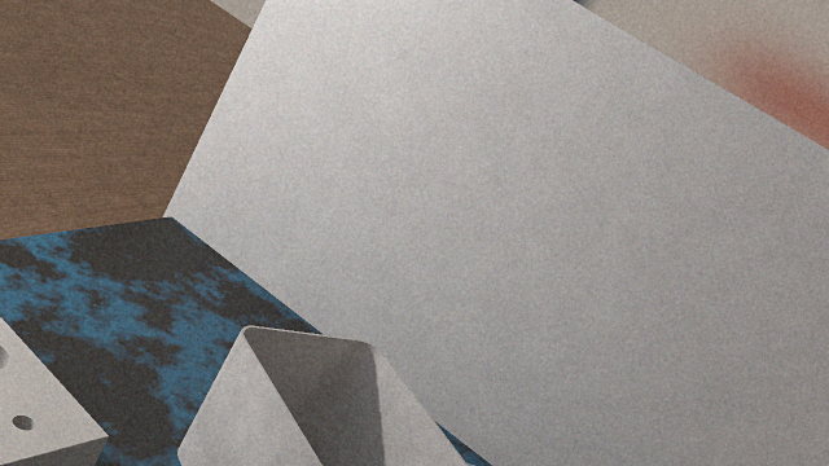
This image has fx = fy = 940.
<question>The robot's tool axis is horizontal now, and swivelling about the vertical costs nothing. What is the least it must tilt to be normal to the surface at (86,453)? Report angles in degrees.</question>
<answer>~0 deg</answer>
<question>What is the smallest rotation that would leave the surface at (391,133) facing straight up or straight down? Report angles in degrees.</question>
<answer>~90 deg</answer>
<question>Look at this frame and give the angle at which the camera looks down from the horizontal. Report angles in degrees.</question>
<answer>~18 deg</answer>
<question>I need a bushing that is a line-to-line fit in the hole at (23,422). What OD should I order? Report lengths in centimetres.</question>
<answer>~1.8 centimetres</answer>
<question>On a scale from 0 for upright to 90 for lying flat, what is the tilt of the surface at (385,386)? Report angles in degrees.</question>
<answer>~0 deg</answer>
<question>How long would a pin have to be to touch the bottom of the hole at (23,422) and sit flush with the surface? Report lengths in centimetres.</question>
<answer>~0.9 centimetres</answer>
